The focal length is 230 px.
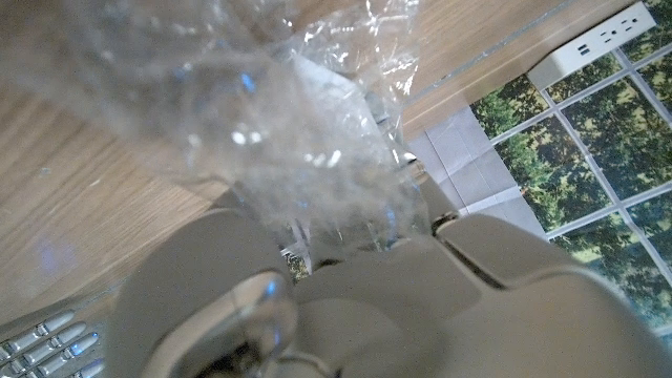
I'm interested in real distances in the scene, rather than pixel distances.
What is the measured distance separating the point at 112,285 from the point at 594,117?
913 millimetres

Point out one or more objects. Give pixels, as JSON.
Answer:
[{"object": "wrap", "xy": [284, 116]}]

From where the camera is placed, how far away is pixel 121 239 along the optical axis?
0.23m

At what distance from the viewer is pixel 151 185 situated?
165 millimetres

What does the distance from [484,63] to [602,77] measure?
1.249ft

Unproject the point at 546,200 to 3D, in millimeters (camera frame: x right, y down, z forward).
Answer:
(427, 9, 462)

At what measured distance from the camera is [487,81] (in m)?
0.38

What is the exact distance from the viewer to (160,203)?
0.20 metres

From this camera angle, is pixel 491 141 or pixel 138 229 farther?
pixel 491 141

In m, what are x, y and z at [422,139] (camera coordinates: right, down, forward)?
(0.206, -0.115, 0.524)

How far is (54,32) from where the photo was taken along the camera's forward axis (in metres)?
0.06

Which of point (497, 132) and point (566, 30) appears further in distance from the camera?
point (497, 132)

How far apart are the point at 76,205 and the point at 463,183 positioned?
0.57 m

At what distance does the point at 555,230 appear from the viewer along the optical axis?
455mm

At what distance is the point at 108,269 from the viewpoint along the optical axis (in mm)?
294

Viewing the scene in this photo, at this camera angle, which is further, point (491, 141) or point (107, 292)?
point (491, 141)

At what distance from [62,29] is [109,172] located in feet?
0.29

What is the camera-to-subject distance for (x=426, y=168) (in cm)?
52.0
